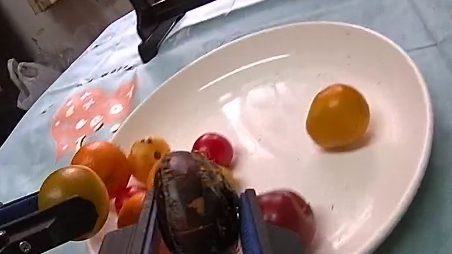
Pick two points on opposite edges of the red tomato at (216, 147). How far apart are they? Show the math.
Actual size ≈ 2.8 cm
Edge pixels: (197, 138), (233, 156)
Apparent size = √((233 - 197)² + (156 - 138)²) = 40 px
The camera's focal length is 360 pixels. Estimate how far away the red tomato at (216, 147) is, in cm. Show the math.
Depth = focal length × actual size / apparent size = 360 × 2.8 / 40 = 25.2 cm
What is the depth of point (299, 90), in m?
0.285
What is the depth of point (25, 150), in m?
0.482
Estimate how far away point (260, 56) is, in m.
0.325
